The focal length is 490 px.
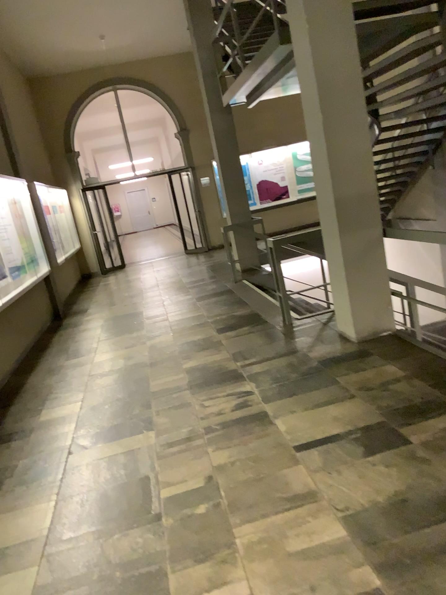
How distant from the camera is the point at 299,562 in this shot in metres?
1.94

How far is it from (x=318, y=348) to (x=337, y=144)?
167 cm

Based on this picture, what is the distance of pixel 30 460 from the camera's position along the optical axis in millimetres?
3301

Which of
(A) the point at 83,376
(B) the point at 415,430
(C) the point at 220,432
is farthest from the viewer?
(A) the point at 83,376

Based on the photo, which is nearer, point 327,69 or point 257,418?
point 257,418

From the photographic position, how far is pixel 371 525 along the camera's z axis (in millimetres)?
2049

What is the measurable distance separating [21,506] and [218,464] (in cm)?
113

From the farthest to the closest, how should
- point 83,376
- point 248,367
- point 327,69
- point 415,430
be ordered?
1. point 83,376
2. point 248,367
3. point 327,69
4. point 415,430

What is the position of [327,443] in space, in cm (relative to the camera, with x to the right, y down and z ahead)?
(59, 85, 274)

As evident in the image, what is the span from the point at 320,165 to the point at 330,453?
2.30m

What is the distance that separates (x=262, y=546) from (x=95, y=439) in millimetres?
1680

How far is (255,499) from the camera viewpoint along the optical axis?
238 centimetres

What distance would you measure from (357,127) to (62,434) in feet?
10.4

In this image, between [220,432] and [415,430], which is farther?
[220,432]

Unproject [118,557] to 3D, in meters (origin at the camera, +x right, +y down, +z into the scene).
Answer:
(-0.46, 1.18, 2.18)

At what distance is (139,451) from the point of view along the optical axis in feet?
10.2

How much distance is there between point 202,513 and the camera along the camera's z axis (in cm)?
236

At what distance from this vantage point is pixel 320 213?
13.3 feet

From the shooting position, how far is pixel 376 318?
4.19 m

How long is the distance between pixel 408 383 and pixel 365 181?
161cm

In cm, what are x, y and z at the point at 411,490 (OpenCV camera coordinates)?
(85, 90, 222)

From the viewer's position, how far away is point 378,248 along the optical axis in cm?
409
